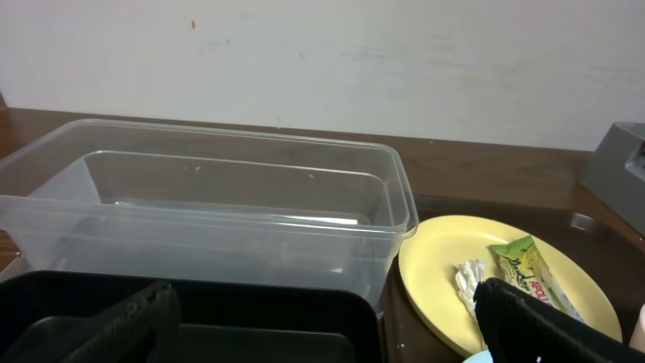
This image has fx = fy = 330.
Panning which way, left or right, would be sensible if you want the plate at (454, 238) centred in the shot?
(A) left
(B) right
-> B
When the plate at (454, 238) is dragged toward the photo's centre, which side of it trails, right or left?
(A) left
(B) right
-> B
